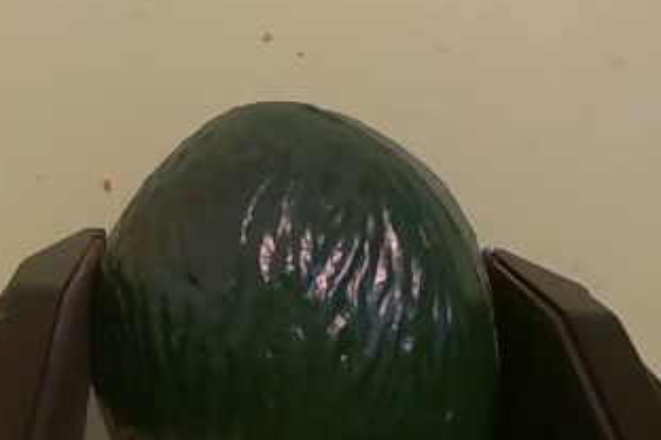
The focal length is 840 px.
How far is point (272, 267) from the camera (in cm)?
10.0
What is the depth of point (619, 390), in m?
0.092
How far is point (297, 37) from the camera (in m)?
0.162
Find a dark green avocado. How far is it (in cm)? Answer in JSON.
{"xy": [295, 360], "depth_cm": 9.9}
